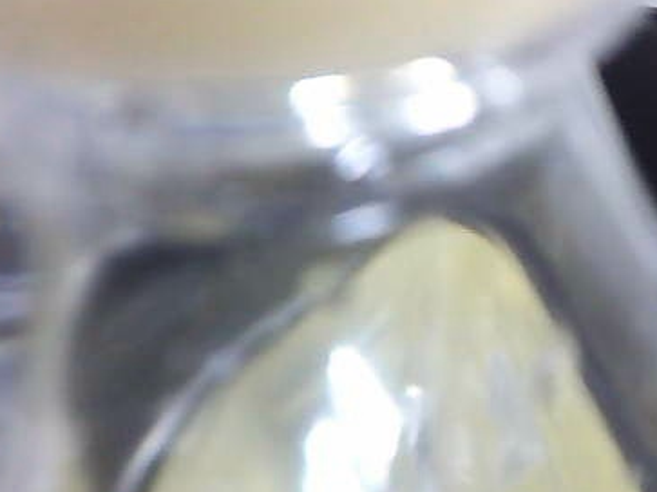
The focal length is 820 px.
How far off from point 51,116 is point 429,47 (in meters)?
0.098

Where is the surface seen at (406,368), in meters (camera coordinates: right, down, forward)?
(0.016, 0.026, 0.173)

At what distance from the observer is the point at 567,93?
0.200 meters

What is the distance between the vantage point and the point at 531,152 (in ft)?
0.661

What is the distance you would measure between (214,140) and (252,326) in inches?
2.43

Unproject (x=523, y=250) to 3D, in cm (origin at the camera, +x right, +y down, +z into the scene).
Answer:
(4.7, 0.1, 19.6)

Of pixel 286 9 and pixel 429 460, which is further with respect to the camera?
pixel 286 9

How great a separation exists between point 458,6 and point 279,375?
0.113 m

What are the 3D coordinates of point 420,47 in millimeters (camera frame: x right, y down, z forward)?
(25, -53, 221)

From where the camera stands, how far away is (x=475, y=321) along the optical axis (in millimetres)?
183

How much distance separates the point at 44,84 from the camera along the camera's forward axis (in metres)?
0.222

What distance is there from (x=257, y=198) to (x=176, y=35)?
0.169ft

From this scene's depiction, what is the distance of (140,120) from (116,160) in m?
0.013

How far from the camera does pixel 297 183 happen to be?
0.686ft

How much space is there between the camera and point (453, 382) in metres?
0.174

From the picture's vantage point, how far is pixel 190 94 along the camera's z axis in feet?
0.736

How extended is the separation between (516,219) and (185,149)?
0.086 m

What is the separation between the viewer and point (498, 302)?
0.612ft

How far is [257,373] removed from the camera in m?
0.169

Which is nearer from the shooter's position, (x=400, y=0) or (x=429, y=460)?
(x=429, y=460)
